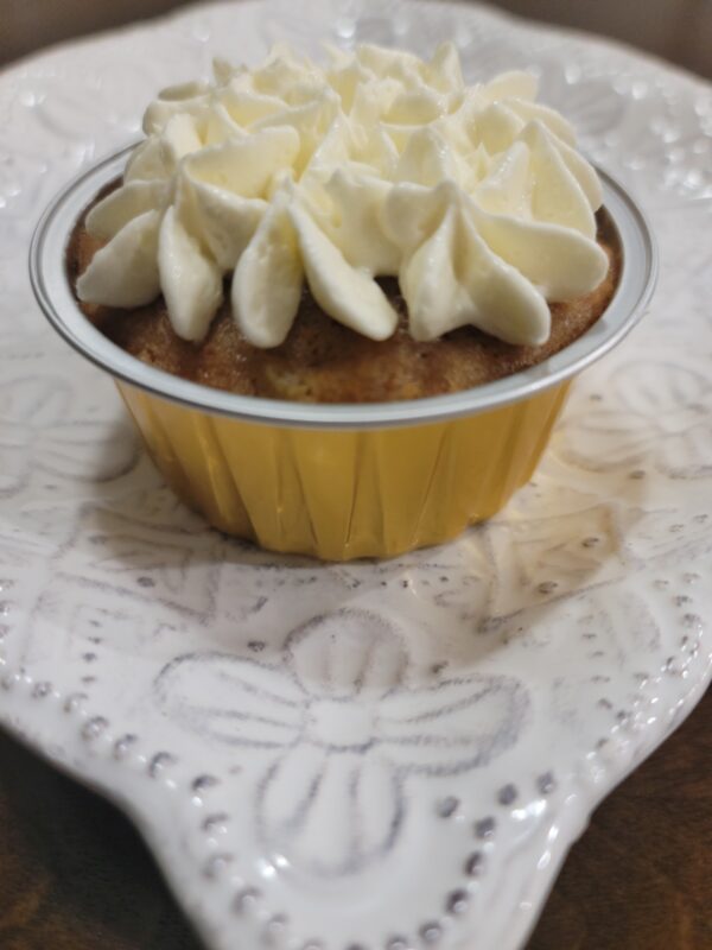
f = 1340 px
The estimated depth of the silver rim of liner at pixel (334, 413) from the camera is sixteen centimetres.
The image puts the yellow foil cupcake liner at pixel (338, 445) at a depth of seventeen centimetres.
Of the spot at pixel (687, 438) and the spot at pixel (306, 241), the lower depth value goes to the spot at pixel (306, 241).
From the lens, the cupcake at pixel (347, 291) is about sixteen centimetres away.
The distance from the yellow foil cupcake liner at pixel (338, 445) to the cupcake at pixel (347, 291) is two centimetres.
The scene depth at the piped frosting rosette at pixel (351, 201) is seventeen centimetres.
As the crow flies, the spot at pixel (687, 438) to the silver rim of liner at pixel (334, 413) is seven centimetres.
